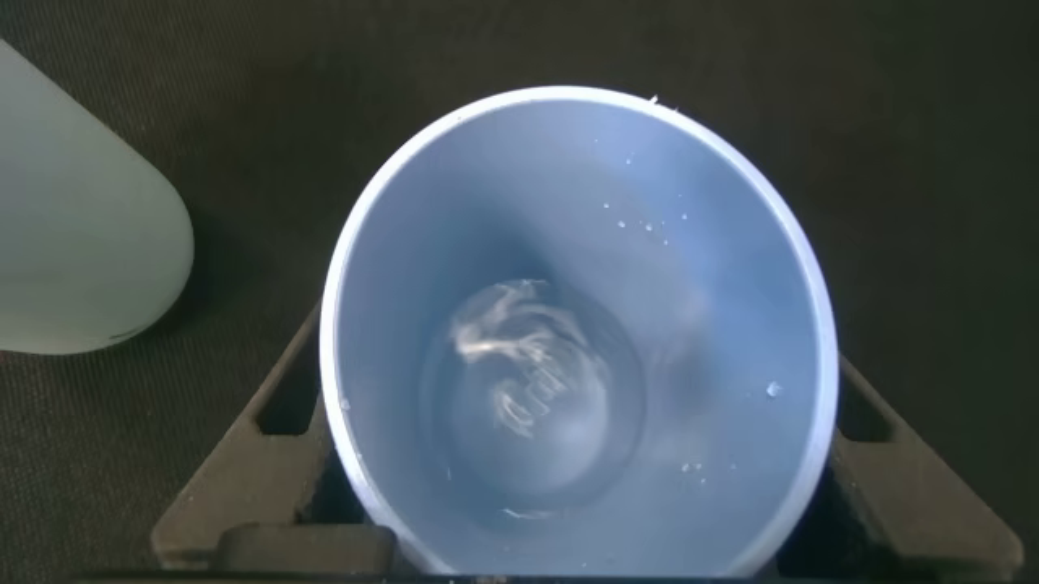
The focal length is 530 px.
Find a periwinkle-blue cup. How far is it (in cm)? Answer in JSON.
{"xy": [713, 244], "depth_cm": 9.6}
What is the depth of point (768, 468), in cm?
7.9
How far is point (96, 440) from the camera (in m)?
0.164
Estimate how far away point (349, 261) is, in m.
0.076
